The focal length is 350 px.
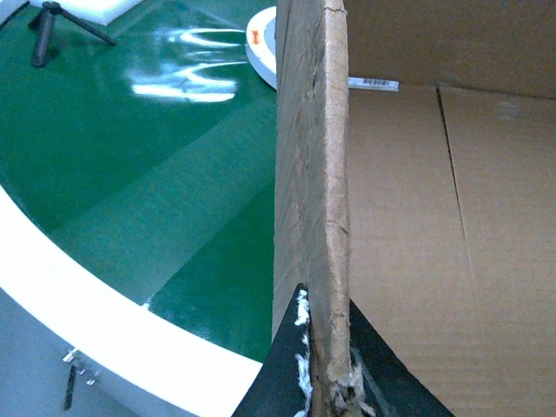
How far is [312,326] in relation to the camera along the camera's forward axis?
0.260 ft

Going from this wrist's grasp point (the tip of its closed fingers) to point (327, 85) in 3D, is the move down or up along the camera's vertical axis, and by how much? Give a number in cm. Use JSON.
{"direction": "up", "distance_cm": 5.2}

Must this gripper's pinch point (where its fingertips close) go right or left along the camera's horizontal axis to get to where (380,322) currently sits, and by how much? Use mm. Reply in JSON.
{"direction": "right", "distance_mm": 58}

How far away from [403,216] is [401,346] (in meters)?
0.10

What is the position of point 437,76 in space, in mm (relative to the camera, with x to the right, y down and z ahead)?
(141, -131, 327)

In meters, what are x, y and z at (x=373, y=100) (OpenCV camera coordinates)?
(0.081, -0.108, 0.324)

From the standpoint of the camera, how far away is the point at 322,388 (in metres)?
0.07

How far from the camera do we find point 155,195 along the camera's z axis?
0.52 meters

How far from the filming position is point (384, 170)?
300mm

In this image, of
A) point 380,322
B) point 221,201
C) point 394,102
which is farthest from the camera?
point 221,201

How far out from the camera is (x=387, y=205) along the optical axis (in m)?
0.29

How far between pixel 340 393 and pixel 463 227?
262mm

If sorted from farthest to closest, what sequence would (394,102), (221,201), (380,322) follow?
(221,201) > (394,102) > (380,322)

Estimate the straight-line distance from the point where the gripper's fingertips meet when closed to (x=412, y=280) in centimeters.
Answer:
18.8

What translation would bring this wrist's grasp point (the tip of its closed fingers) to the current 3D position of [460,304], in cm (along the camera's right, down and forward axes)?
(12.2, 4.4, 16.3)

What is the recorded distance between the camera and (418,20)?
27.2 cm

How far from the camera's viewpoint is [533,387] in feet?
0.81

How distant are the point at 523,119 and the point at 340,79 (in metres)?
0.35

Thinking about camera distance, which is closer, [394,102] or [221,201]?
[394,102]

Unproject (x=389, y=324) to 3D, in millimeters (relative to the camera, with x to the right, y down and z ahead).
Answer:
(73, 77, 250)

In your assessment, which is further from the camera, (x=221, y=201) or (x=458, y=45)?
(x=221, y=201)

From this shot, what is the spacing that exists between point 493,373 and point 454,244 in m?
0.10

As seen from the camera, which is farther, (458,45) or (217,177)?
(217,177)

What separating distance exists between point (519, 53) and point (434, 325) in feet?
0.80

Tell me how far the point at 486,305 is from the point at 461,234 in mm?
57

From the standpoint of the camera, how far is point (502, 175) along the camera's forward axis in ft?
1.03

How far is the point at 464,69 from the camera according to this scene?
31.8 centimetres
